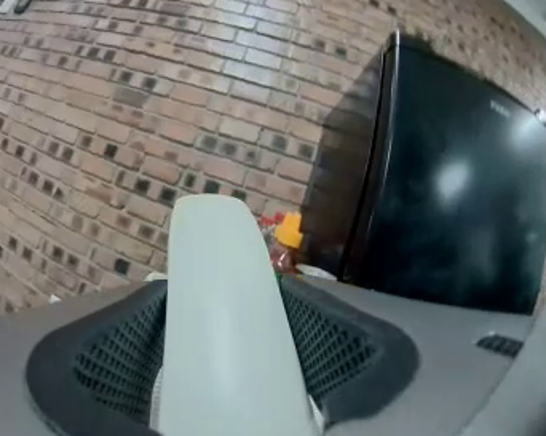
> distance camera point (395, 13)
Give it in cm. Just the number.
71.7
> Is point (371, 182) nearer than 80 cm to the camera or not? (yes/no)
yes
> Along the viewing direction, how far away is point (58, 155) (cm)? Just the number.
55.3
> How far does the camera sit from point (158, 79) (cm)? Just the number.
59.7
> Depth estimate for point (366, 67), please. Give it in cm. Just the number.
40.2
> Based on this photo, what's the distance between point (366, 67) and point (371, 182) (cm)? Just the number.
25.4
